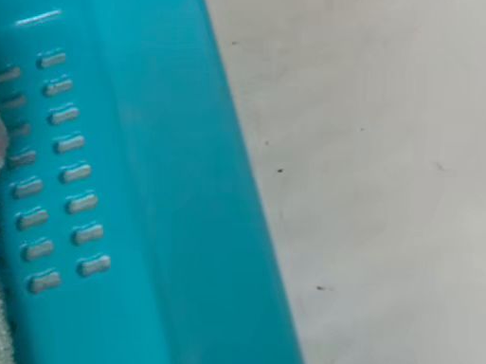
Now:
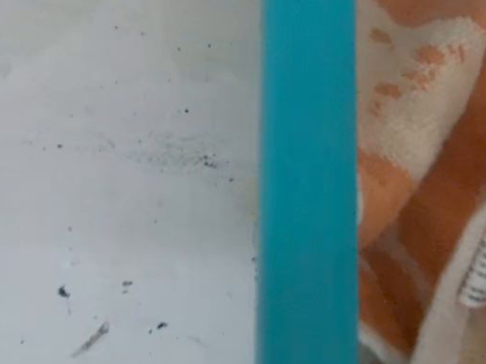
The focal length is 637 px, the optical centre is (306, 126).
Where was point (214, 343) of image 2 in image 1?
out of view
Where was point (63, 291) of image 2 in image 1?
out of view
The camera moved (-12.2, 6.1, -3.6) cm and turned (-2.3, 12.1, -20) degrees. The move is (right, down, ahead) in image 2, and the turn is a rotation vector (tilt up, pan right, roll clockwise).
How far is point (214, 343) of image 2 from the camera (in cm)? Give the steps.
In image 1: out of view, so can't triangulate
Depth by eye ≈ 18.0 cm
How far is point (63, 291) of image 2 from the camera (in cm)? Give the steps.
In image 1: out of view, so can't triangulate
Depth by eye ≈ 17.3 cm
